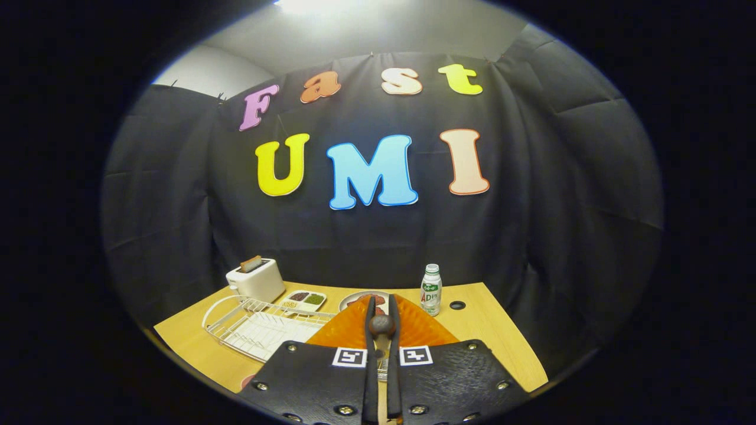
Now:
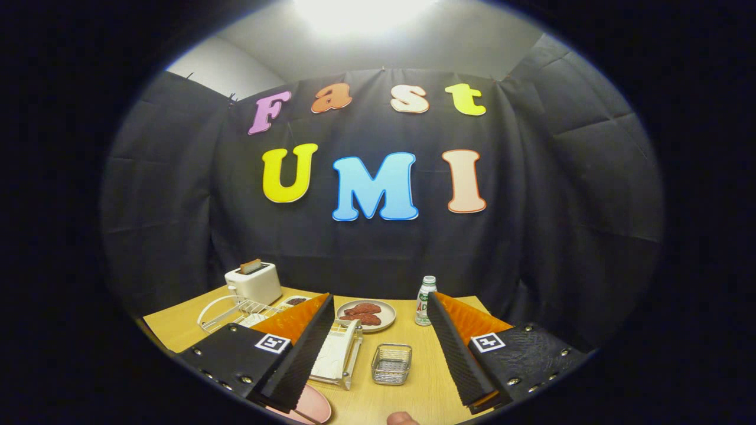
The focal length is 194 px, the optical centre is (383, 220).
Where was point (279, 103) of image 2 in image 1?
[267, 96]
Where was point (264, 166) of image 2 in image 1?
[257, 161]
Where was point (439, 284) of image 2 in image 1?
[443, 272]
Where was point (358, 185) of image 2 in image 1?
[354, 171]
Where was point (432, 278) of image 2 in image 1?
[435, 267]
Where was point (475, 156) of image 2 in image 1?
[474, 135]
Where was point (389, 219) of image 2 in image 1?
[388, 205]
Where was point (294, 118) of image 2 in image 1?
[284, 110]
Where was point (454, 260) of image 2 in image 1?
[459, 245]
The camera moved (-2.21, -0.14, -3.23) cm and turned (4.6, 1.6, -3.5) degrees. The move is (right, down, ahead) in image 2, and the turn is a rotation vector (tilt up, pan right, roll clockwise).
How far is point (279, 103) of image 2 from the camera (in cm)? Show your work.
Same point in image 1: (267, 96)
Lens distortion: too large to triangulate
Estimated depth ≈ 77.8 cm
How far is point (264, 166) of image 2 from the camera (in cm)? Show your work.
Same point in image 1: (257, 161)
Lens distortion: too large to triangulate
Estimated depth ≈ 78.8 cm
